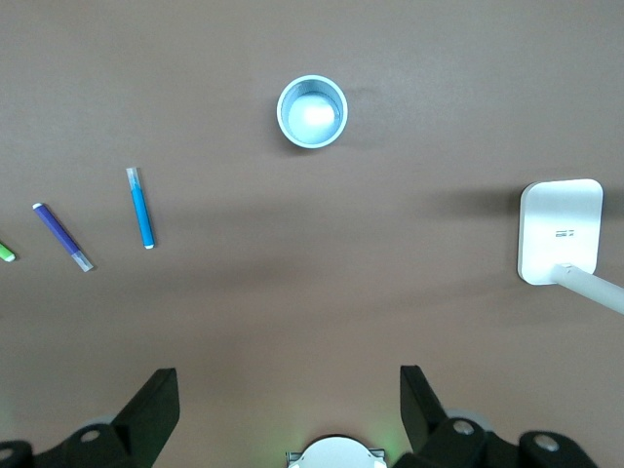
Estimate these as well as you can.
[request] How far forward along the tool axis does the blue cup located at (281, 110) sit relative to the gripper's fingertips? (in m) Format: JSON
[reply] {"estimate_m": 0.344}
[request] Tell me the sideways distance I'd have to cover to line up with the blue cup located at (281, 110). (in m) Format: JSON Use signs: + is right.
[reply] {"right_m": -0.028}
